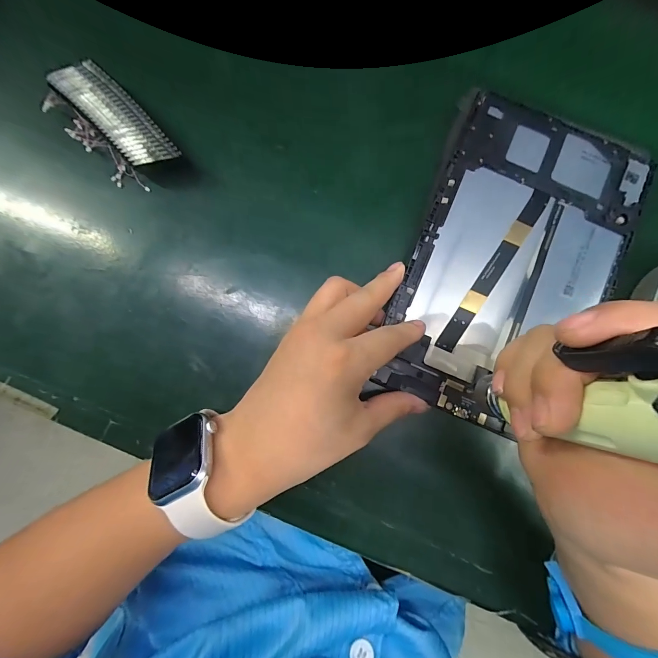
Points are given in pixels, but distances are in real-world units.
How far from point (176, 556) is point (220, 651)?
0.076 m

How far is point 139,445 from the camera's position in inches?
9.19

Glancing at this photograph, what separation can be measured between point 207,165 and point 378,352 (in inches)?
7.84

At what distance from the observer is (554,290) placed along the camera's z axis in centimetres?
24.4

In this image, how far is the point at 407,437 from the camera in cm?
25.9

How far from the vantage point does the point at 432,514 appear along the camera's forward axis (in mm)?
247

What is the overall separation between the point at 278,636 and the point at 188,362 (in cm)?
22.1

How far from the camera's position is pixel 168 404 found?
23.7 centimetres

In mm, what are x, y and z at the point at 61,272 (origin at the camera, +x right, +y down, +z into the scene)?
(-202, -43, 247)

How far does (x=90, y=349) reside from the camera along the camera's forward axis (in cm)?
24.3

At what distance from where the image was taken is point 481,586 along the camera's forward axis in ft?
0.790

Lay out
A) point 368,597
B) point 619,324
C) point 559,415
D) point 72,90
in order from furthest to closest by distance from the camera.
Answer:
1. point 368,597
2. point 72,90
3. point 559,415
4. point 619,324

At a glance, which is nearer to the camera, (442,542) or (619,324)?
(619,324)

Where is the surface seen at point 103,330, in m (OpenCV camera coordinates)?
(-0.171, 0.001, 0.246)

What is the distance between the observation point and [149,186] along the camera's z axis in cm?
25.3

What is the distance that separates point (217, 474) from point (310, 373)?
0.078m

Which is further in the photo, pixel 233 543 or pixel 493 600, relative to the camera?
pixel 233 543

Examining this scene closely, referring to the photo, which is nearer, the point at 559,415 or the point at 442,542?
the point at 559,415

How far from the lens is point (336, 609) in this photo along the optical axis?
261mm

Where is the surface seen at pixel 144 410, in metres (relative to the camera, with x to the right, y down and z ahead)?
(-0.134, 0.059, 0.236)

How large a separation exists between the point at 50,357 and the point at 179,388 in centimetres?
9.9

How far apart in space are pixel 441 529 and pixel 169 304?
266 mm

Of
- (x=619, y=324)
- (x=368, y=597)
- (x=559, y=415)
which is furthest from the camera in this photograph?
(x=368, y=597)
